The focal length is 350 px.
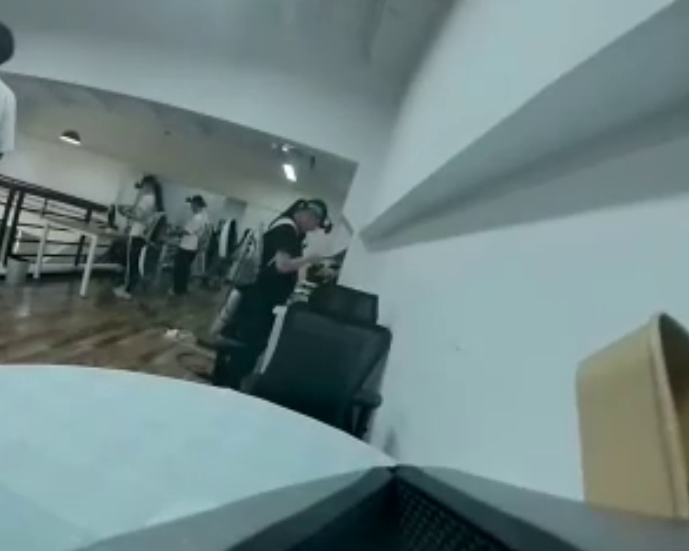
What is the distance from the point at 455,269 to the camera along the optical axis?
1124 mm

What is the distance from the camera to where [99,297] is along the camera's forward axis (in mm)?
3665

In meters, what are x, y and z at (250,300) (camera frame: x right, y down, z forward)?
(-0.629, 0.161, 2.340)

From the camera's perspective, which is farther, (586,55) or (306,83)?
(306,83)

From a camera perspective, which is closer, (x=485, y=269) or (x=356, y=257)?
(x=485, y=269)

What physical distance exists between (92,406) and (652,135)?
3.388 feet

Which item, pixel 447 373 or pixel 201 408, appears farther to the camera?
pixel 447 373

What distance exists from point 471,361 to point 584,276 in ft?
1.270

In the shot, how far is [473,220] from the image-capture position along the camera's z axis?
3.596ft

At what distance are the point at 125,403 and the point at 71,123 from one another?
23.882 feet

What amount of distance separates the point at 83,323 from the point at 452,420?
3.279 metres

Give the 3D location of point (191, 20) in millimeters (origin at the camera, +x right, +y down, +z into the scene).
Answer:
(-1531, -2520, 3017)

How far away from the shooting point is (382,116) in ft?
10.407

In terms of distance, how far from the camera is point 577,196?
61.2 cm

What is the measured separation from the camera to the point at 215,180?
5863mm

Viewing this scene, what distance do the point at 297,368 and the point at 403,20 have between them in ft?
8.489

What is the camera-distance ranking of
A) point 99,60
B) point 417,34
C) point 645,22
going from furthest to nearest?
point 99,60
point 417,34
point 645,22

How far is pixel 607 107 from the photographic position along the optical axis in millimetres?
483

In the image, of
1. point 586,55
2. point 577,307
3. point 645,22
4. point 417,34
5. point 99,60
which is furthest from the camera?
point 99,60

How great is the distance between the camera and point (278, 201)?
19.690ft

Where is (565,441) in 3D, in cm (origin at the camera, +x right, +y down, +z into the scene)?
(34.5, 25.9, 46.0)

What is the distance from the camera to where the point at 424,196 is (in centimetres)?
136.8

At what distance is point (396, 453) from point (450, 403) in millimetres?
354
